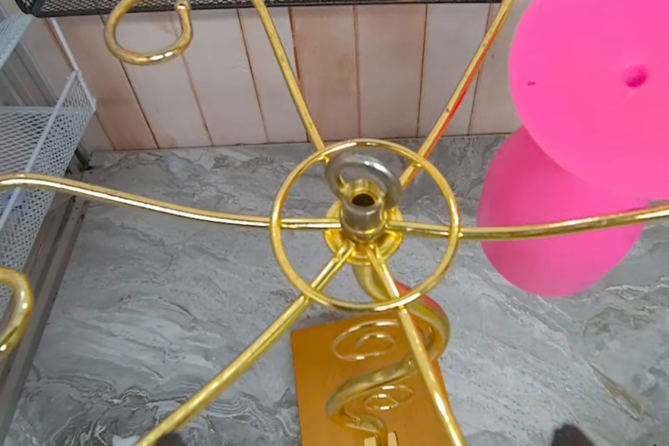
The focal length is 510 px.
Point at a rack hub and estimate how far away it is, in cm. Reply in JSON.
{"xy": [363, 217], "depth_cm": 14.5}
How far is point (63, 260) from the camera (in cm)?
51.9
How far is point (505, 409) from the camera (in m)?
0.423
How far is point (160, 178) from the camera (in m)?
0.583
